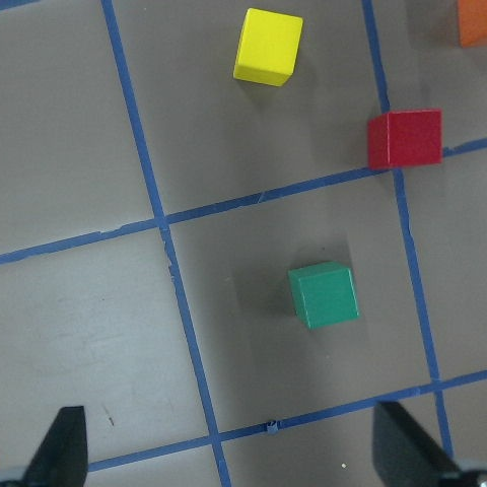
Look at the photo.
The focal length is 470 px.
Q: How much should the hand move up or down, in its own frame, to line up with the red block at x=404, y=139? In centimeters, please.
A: 12.2 up
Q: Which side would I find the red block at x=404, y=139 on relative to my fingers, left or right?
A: right
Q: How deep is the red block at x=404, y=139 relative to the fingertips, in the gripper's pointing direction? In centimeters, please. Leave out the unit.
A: 27.9
